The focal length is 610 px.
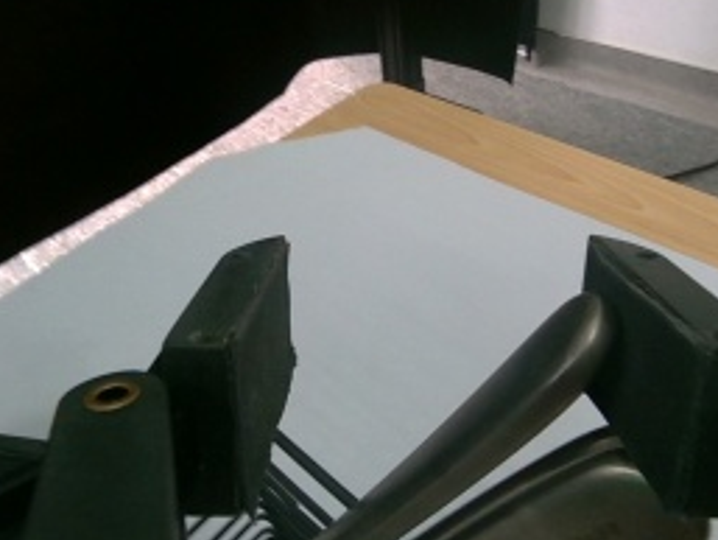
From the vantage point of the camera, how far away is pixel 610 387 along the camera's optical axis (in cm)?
8.5

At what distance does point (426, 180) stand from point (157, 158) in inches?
39.60

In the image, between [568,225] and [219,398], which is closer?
[219,398]

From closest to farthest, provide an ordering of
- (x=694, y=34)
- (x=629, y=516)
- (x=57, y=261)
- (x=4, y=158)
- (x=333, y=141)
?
1. (x=629, y=516)
2. (x=57, y=261)
3. (x=333, y=141)
4. (x=4, y=158)
5. (x=694, y=34)

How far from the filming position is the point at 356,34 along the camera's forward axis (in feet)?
4.988

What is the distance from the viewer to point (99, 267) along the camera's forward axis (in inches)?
16.46

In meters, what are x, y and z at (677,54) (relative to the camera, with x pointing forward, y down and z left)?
(1.627, -0.598, -0.886)

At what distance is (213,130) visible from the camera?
1395mm

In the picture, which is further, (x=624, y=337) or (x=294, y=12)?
(x=294, y=12)

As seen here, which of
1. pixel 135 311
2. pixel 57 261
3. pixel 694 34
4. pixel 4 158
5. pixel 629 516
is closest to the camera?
pixel 629 516

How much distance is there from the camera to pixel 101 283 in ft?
1.336

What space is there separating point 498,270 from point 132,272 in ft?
0.788

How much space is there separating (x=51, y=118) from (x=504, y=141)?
92.2 cm

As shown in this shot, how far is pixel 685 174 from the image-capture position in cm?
140.4

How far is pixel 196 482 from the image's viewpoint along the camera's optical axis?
0.255 feet

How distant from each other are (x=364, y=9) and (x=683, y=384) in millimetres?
1549

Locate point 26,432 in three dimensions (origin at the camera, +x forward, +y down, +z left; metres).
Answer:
(0.328, 0.085, 0.175)

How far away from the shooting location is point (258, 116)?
171.7 cm

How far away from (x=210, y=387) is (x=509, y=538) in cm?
4.4

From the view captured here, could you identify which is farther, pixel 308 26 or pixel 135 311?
pixel 308 26

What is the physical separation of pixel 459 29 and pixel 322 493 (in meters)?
1.338

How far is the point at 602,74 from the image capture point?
1.754 metres

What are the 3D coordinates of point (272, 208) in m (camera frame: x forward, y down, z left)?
(0.442, -0.045, 0.062)
